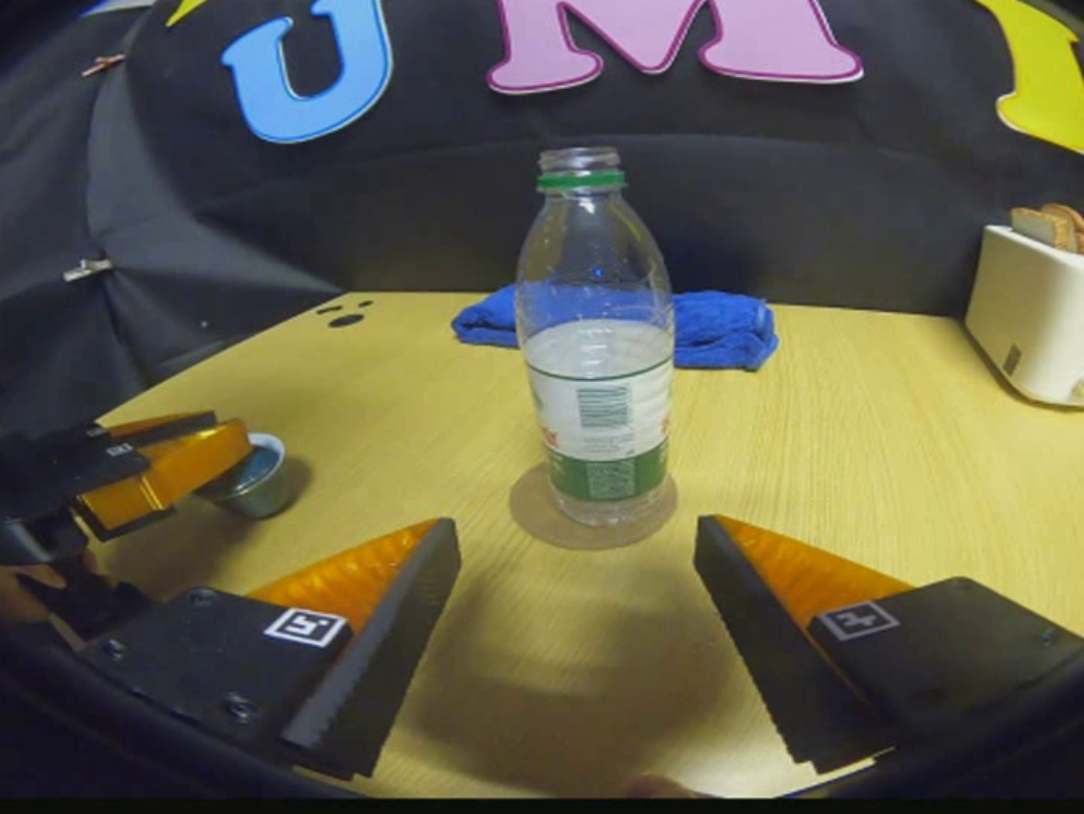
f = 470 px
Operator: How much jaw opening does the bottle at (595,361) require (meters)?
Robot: 0.067 meters
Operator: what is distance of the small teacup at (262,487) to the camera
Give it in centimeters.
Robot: 25.8 centimeters
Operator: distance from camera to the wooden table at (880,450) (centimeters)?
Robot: 28.2 centimeters
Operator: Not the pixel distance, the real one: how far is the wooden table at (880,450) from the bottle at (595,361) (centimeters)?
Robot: 24.3 centimeters
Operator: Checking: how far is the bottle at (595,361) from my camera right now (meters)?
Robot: 0.189 meters
